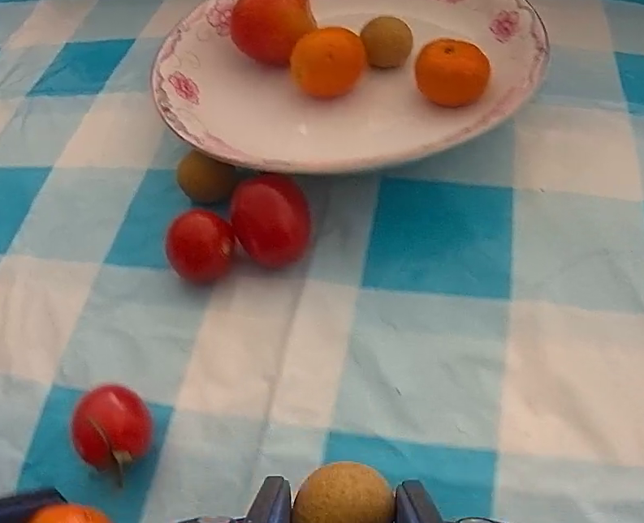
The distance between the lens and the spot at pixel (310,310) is 22.0 cm.
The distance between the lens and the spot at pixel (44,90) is 33.4 cm.
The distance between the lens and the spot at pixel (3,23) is 38.9 cm.
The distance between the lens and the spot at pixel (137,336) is 22.5 cm.
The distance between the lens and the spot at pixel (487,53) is 28.0 cm.
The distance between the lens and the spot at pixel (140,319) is 22.9 cm.
